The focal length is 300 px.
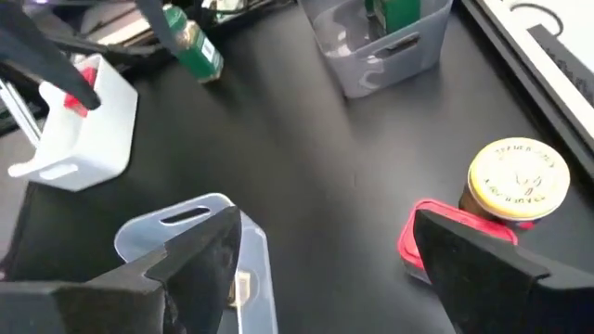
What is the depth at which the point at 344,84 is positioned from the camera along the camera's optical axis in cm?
35.9

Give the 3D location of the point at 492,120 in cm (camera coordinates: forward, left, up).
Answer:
(30.7, -19.7, 5.0)

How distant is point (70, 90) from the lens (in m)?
0.170

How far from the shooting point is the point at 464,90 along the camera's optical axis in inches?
13.02

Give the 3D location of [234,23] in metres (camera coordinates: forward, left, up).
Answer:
(0.516, 0.115, 0.251)

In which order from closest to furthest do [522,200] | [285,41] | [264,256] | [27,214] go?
[522,200] < [264,256] < [285,41] < [27,214]

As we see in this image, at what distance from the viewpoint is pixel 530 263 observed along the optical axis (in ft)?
0.216

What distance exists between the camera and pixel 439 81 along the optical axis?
1.136ft

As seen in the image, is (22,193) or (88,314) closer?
(88,314)

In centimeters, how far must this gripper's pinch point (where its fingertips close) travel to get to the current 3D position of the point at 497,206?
12.7

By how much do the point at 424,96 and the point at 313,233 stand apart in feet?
0.660

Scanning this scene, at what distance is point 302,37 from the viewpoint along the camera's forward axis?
0.456 m

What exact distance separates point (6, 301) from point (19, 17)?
0.206 metres

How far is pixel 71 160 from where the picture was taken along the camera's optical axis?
402mm

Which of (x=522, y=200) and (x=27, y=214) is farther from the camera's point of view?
(x=27, y=214)

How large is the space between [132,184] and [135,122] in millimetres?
123

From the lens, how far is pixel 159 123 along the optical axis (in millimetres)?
484

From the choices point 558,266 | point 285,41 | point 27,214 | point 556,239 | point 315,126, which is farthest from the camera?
point 27,214

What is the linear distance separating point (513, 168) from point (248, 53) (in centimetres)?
41.5

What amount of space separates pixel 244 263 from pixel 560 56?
71.9cm

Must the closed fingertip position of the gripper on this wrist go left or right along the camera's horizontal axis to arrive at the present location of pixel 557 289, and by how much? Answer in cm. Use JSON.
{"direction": "right", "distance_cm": 3.7}

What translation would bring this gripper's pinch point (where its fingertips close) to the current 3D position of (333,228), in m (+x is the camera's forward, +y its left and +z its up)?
(0.206, -0.024, -0.044)

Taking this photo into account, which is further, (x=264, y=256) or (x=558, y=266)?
(x=264, y=256)

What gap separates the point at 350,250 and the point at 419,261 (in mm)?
105

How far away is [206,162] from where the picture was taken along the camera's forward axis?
414 millimetres

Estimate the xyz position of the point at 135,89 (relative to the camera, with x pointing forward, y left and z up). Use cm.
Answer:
(54.8, 30.2, 14.6)

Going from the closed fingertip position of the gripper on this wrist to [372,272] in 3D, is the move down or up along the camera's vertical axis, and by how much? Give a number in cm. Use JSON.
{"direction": "down", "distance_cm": 8.0}
